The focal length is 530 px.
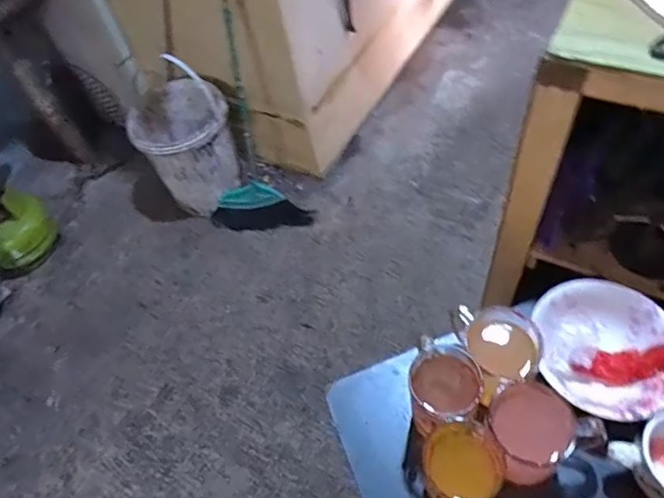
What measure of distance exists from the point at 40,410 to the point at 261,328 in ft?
2.055

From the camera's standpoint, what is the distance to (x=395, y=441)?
661mm

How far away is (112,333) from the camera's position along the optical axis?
1.506 m

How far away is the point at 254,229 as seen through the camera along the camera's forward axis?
67.35 inches

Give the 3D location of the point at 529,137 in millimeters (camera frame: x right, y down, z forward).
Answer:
(229, -131, 611)

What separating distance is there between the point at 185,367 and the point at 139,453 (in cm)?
23.3

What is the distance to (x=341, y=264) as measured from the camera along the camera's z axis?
161.3 cm

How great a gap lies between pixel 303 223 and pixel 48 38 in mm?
1141

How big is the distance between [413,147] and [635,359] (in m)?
1.279

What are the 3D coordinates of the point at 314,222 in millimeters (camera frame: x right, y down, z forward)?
(-60, -90, 1713)

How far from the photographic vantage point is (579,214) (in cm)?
74.6

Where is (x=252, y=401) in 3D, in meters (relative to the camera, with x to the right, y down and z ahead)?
(-0.211, 0.400, 1.411)

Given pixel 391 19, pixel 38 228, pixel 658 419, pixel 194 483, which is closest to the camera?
pixel 658 419

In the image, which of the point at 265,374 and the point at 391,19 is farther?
the point at 391,19

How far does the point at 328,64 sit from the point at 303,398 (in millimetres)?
981

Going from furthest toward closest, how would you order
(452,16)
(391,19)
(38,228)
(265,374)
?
1. (452,16)
2. (391,19)
3. (38,228)
4. (265,374)

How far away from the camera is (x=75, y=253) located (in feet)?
5.509

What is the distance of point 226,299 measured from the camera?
1549 mm

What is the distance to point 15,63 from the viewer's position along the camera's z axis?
67.11 inches

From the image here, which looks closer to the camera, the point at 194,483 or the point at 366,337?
the point at 194,483

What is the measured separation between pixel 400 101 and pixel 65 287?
4.343ft

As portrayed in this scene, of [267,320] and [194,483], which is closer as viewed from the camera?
[194,483]

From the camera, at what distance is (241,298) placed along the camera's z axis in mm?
1559
